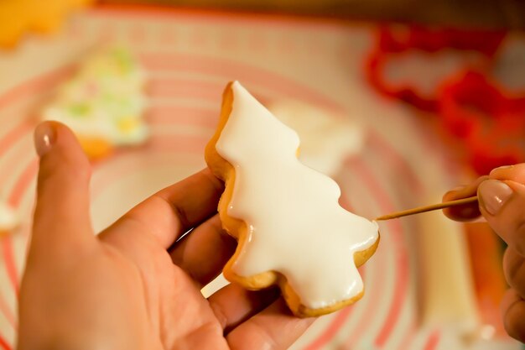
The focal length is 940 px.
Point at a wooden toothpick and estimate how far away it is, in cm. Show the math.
Location: (428, 208)
Opposite edges: (374, 219), (476, 198)
Apparent size = √((476 - 374)² + (219 - 198)²) = 104 px
Real size ≈ 4.0 cm
Depth = focal length · real size / apparent size = 940 · 4.0 / 104 = 36.2 cm
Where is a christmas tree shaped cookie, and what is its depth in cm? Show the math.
Location: (284, 212)
Opposite edges: (224, 93), (338, 308)
Apparent size = √((338 - 224)² + (308 - 93)²) = 243 px
Real size ≈ 9.2 cm
Depth = focal length · real size / apparent size = 940 · 9.2 / 243 = 35.6 cm
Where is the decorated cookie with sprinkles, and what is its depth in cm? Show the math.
Location: (104, 102)
Opposite edges: (86, 153), (123, 47)
Apparent size = √((123 - 86)² + (153 - 47)²) = 112 px
Real size ≈ 6.0 cm
Depth = focal length · real size / apparent size = 940 · 6.0 / 112 = 50.4 cm
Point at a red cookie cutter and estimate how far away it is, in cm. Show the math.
Location: (423, 44)
Opposite edges: (367, 73), (503, 31)
Apparent size = √((503 - 367)² + (73 - 31)²) = 142 px
Real size ≈ 8.4 cm
Depth = focal length · real size / apparent size = 940 · 8.4 / 142 = 55.6 cm
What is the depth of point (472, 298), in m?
0.455
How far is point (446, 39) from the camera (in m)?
0.555
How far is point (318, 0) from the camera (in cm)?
57.5
